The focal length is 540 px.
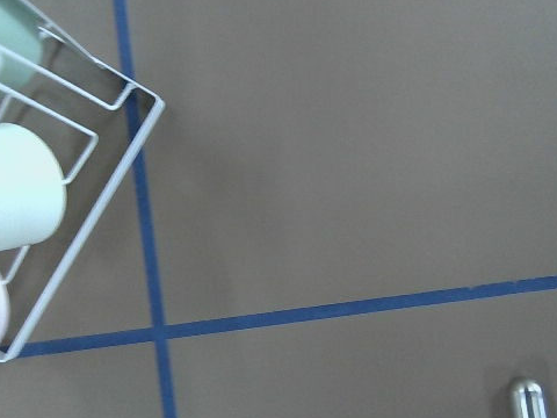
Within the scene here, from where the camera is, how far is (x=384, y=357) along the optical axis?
1.302 feet

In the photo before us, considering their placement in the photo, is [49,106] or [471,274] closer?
[471,274]

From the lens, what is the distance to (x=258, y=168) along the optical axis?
1.355 ft

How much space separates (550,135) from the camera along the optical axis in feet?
1.316

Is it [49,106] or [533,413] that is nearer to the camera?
[533,413]

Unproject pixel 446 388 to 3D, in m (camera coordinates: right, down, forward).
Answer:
(0.122, 0.131, 0.392)

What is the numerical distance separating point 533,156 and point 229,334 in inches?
10.47

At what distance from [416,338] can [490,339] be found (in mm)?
54

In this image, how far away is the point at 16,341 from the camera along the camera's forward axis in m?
0.407

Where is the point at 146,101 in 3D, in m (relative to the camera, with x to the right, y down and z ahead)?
(-0.102, -0.083, 0.421)

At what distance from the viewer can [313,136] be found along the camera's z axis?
0.412 metres

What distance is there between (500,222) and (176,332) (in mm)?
256

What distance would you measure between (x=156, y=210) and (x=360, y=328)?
17.7cm

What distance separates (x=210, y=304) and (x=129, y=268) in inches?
2.65

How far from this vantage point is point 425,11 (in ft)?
1.355

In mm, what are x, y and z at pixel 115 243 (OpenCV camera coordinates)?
(-123, 26, 416)

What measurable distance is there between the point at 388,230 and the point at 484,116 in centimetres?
11.5

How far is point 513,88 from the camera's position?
0.405m

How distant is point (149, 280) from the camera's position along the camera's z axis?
1.352ft

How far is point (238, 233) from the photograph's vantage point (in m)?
0.411
